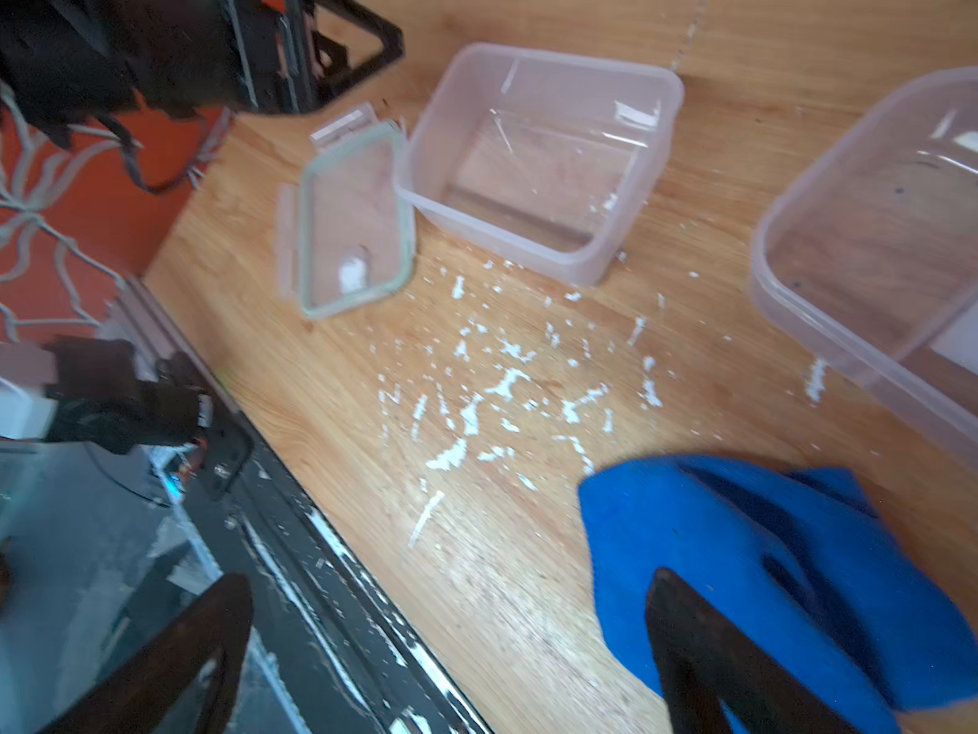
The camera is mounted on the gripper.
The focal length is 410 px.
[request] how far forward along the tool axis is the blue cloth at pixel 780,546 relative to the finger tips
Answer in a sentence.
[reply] Moving straight along its axis, the tool tip reaches the level of the blue cloth at pixel 780,546 after 8.3 centimetres.
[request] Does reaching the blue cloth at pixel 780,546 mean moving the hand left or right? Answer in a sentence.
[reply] To line up with the blue cloth at pixel 780,546, the gripper must shift right.
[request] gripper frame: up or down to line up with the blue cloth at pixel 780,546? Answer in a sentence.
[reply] In gripper coordinates, the vertical direction toward the blue cloth at pixel 780,546 is down.
